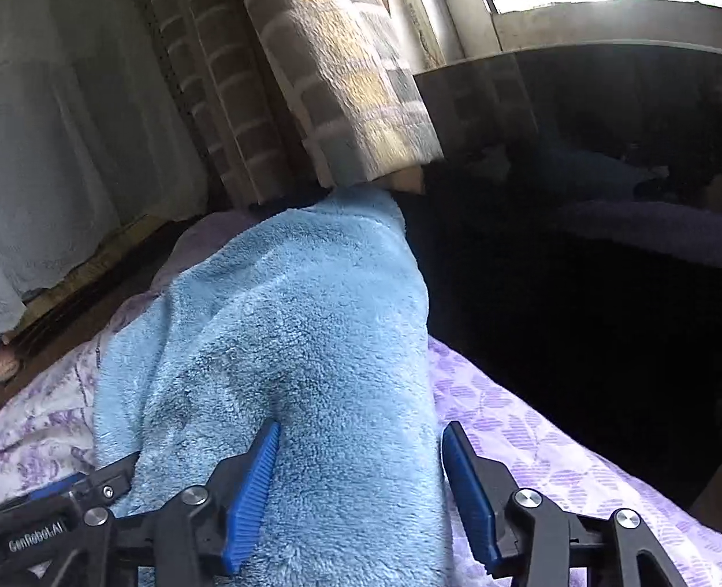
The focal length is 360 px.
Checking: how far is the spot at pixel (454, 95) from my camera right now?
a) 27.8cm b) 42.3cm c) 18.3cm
a)
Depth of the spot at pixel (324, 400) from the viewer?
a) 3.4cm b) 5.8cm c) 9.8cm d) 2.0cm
c)
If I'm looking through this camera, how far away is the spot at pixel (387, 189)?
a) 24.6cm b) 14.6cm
a)
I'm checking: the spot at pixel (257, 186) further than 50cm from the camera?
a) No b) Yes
a)
